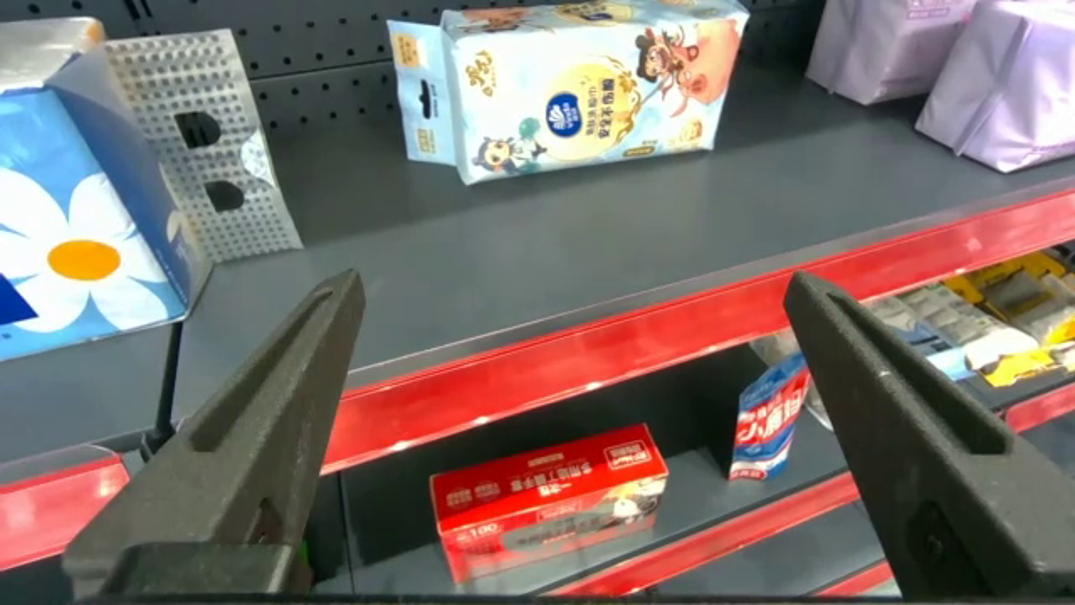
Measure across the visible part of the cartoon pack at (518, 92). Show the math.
Actual span ≈ 24.7 cm
Edge pixels: (400, 100), (730, 80)
Span in the image = √((730 - 400)² + (100 - 80)²) = 331 px
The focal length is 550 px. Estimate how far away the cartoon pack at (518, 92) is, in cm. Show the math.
Depth = focal length × actual span / span in the image = 550 × 24.7 / 331 = 41.0 cm
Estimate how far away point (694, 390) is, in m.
0.787
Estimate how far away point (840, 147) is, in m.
0.452
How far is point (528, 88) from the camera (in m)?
0.369
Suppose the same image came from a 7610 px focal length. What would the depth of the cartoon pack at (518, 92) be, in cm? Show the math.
Depth = focal length × actual span / span in the image = 7610 × 24.7 / 331 = 567.9 cm
